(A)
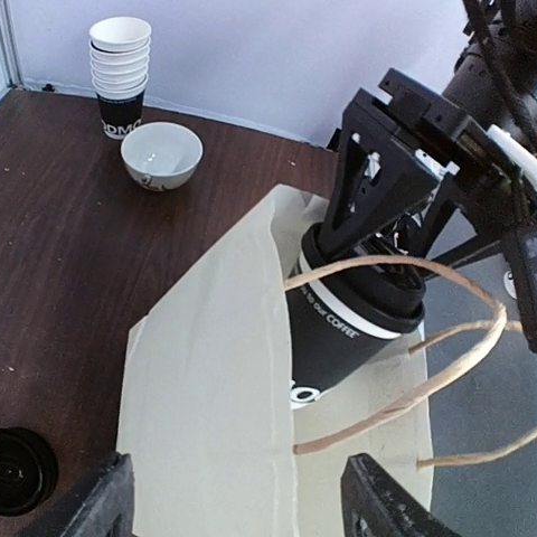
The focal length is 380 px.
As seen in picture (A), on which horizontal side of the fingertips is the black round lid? left
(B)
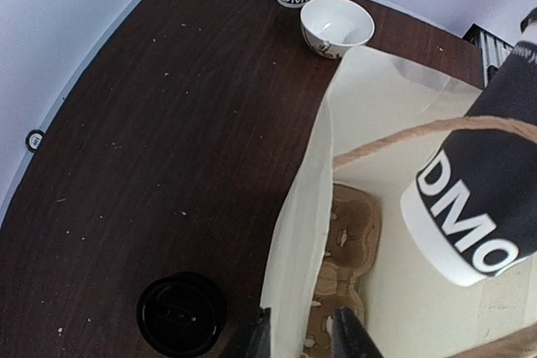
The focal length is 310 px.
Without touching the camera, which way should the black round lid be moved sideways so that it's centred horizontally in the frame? right
